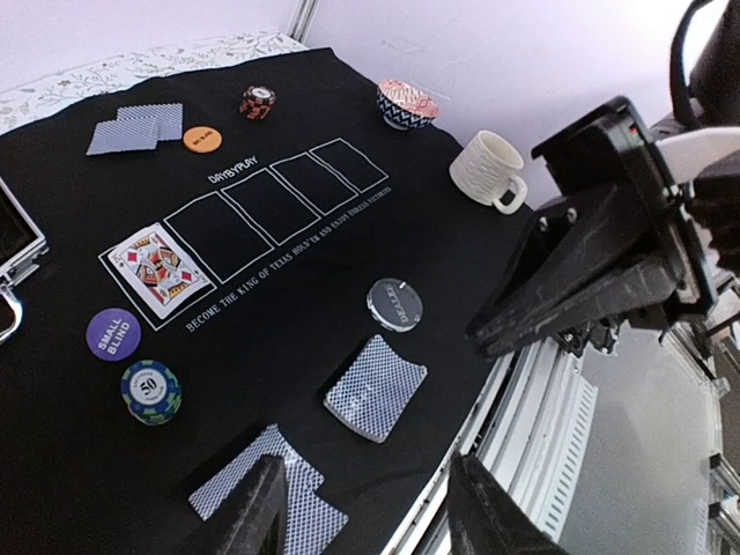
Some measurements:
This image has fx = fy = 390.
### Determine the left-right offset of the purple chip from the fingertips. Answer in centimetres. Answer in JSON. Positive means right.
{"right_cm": -20}

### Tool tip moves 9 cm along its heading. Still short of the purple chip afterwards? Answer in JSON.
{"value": true}

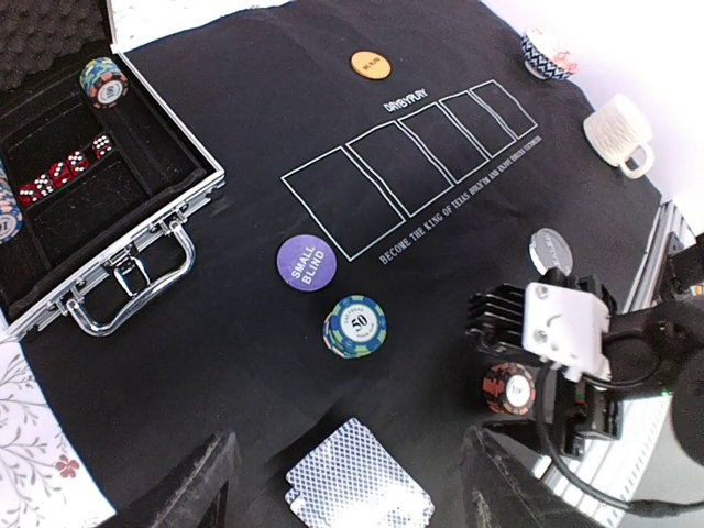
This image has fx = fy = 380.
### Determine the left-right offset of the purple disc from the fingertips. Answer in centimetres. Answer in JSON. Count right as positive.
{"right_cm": -3}

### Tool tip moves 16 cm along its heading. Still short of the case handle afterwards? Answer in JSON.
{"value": false}

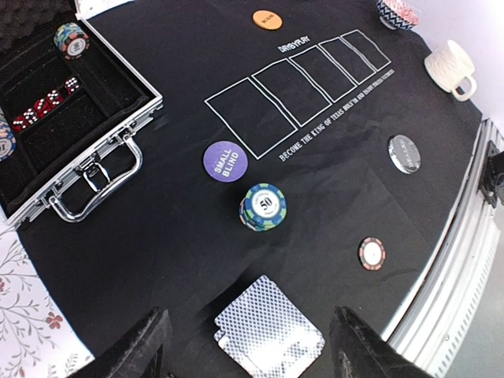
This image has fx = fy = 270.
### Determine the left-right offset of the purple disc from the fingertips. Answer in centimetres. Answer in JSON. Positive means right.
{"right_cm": -3}

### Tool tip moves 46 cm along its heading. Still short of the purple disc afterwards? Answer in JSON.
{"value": false}

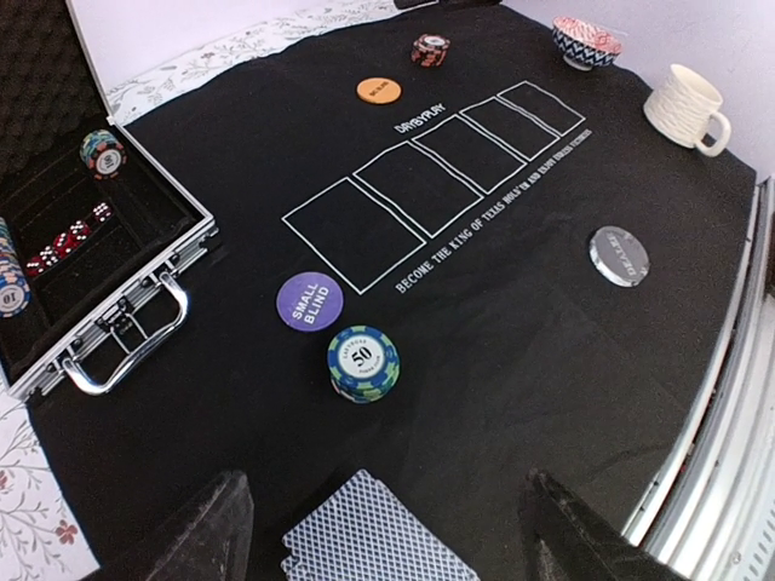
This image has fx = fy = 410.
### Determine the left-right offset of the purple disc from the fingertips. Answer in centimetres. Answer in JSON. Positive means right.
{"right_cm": -5}

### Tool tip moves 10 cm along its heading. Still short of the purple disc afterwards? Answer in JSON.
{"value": true}

